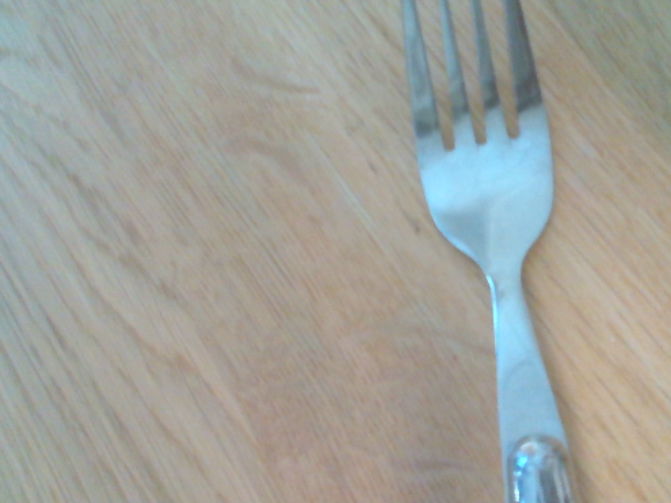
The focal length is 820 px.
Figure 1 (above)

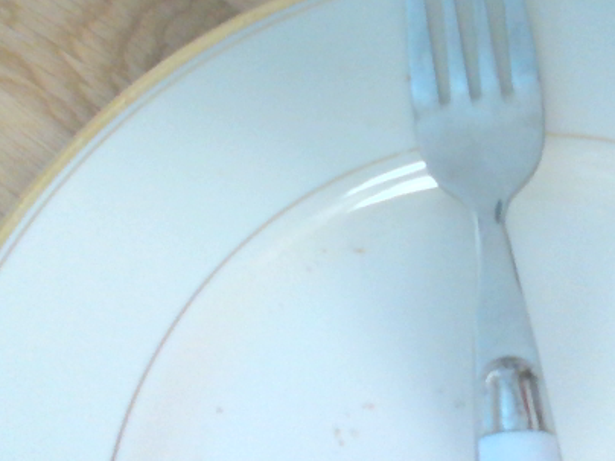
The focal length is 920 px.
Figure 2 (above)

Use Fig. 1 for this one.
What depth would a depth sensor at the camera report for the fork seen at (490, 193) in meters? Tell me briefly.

Depth: 0.166 metres.

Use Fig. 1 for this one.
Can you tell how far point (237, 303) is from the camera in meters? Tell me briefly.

Around 0.176 metres.

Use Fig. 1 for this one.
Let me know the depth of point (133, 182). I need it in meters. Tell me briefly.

Close to 0.188 metres.

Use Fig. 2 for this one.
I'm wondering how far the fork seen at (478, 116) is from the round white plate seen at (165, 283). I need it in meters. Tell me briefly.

Straight line: 0.079 metres.

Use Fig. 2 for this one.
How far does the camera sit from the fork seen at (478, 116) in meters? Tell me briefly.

Estimated at 0.203 metres.

